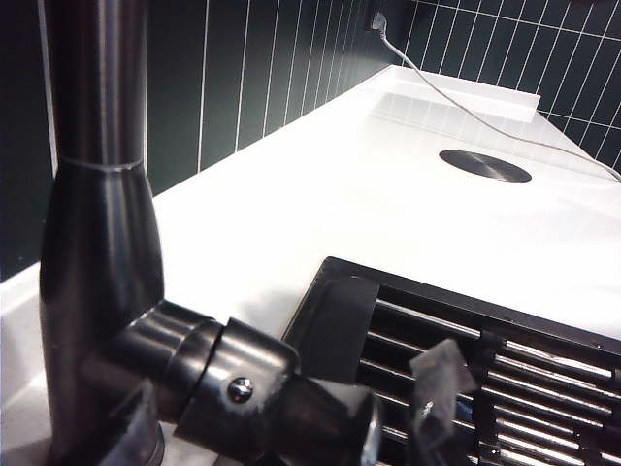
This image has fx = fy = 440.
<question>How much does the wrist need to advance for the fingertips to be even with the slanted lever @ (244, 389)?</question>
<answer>around 0.035 metres</answer>
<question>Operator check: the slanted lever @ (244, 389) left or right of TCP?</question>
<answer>left</answer>
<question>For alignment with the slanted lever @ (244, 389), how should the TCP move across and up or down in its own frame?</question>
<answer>0.015 metres left, then 0.033 metres down</answer>
